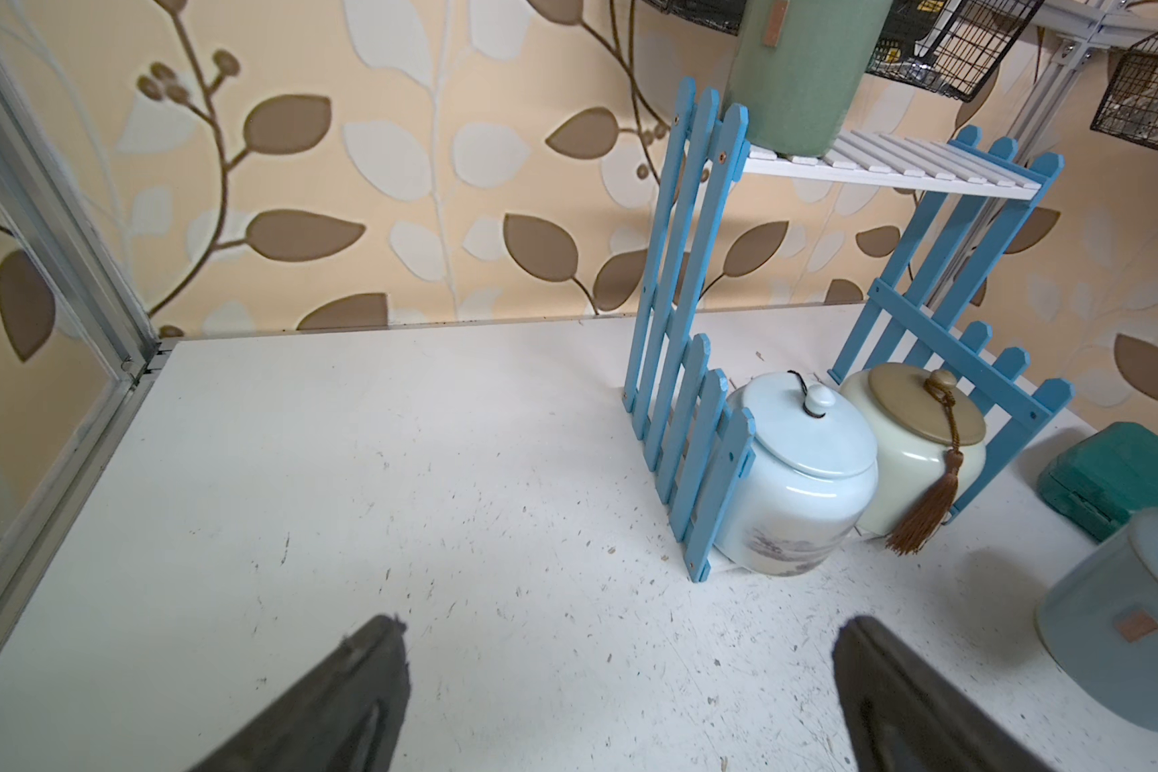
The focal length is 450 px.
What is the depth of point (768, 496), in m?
0.298
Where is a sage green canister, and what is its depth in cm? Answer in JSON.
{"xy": [812, 25], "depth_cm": 23.9}
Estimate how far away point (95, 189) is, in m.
0.398
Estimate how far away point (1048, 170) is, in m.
0.356
